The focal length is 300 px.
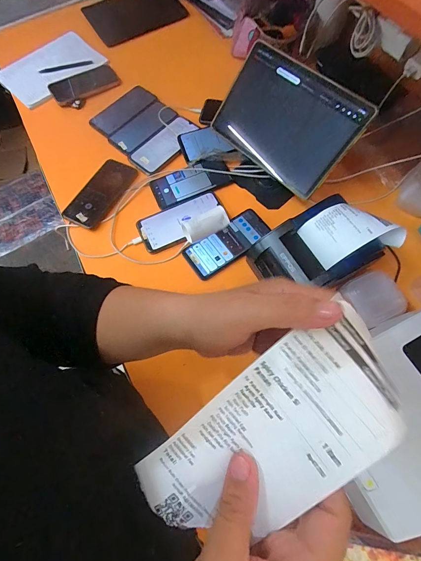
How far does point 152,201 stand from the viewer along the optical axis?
2.111 feet

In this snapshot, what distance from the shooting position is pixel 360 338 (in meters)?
0.19

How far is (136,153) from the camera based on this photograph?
668 mm

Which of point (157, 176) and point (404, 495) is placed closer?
point (404, 495)

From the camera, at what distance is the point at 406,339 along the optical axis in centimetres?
34.8

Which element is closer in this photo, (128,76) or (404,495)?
(404,495)

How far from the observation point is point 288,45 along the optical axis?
64.8 centimetres

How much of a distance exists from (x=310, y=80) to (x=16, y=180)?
1326 millimetres

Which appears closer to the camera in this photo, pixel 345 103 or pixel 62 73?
pixel 345 103

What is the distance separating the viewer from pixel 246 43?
694 mm

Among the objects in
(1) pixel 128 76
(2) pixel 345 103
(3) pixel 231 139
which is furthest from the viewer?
(1) pixel 128 76

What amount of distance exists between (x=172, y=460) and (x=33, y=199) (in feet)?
4.45

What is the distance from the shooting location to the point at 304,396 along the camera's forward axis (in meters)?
0.18

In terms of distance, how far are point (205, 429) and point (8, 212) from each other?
4.565ft

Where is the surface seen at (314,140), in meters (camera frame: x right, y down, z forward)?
(0.179, -0.244, 0.523)

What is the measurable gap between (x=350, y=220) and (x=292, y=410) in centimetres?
35.9

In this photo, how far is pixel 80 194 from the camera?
24.31 inches

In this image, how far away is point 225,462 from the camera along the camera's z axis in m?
0.19

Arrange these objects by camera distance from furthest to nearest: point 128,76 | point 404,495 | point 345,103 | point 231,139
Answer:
point 128,76 > point 231,139 > point 345,103 > point 404,495

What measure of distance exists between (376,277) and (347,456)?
0.39 meters

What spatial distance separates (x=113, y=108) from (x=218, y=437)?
2.584ft

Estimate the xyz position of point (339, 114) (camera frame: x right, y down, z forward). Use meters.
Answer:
(0.204, -0.264, 0.479)

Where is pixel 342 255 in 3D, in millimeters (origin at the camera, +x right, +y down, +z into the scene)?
(195, -38, 455)
